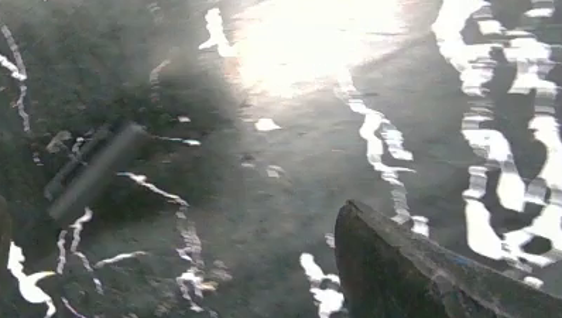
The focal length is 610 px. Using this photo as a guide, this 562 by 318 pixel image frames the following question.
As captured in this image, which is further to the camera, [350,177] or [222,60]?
[350,177]

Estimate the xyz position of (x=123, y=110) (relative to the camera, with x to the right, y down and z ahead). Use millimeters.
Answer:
(-51, -16, 193)

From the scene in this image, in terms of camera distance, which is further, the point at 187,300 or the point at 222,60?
the point at 187,300

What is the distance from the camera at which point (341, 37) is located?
0.676ft

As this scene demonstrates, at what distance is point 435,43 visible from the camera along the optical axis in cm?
21.6

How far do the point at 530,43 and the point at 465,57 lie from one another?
24mm

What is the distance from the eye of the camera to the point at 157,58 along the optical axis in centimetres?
19.1

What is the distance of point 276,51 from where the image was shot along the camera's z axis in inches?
7.92

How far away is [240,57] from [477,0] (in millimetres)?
83

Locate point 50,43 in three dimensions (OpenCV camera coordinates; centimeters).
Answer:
(-7.1, -3.6, 17.9)

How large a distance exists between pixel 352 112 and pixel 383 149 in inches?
0.73

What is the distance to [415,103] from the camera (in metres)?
0.22

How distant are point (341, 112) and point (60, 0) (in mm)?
100

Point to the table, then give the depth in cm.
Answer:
(501, 255), 25.2 cm

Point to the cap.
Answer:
(93, 171)

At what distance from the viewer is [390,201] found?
0.758 ft

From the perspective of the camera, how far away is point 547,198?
0.25m

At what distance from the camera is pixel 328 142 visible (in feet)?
0.71
